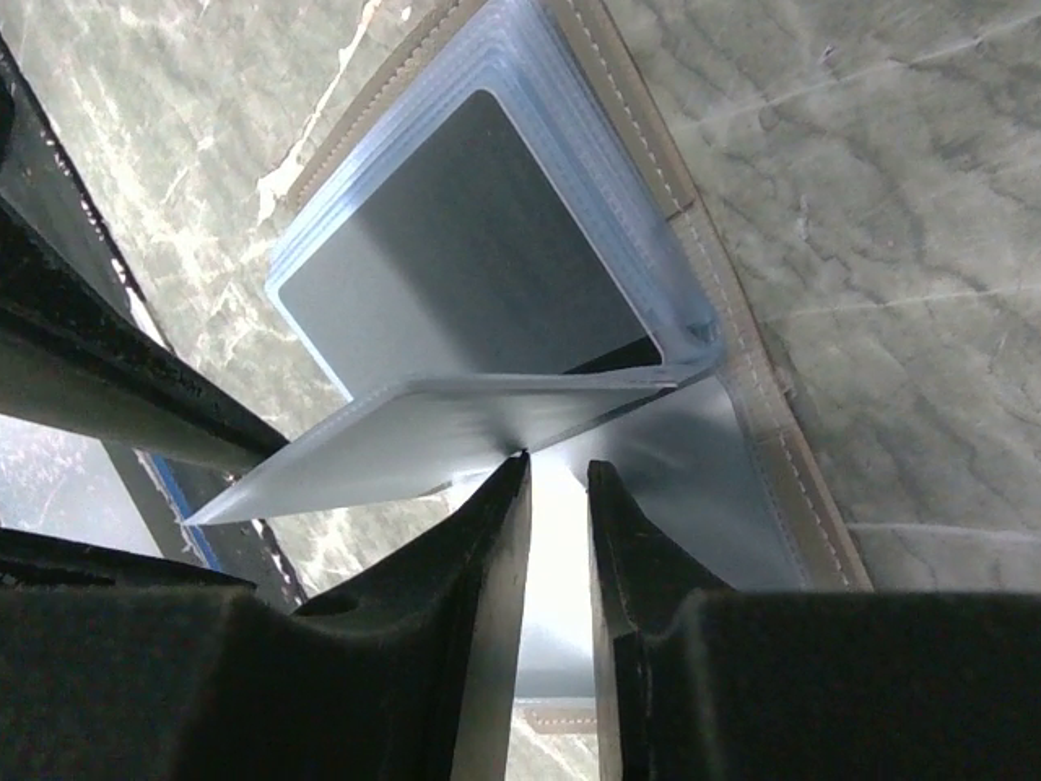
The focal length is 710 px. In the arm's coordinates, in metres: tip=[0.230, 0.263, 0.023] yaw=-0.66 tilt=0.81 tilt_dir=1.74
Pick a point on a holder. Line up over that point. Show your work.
Holder: at (768, 409)
Going straight down, the gripper lands at: (594, 454)
Gap right in the picture ≈ 0.040 m
Gap up in the picture ≈ 0.021 m
Picture right, in the arm's axes = (cos(yaw), sin(yaw)) = (cos(-0.66), sin(-0.66)) = (0.790, -0.613)
Picture up, in the arm's axes = (-sin(yaw), cos(yaw)) = (0.613, 0.790)
Move = gap right × picture right + gap up × picture up = 0.040 × (0.790, -0.613) + 0.021 × (0.613, 0.790) = (0.044, -0.008) m
Target = tip + move = (0.230, 0.263) + (0.044, -0.008) = (0.274, 0.255) m
Length of the move = √(0.044² + (-0.008)²) = 0.045 m
Already lined up (within 0.02 m)? 0.045 ≥ 0.02, so no
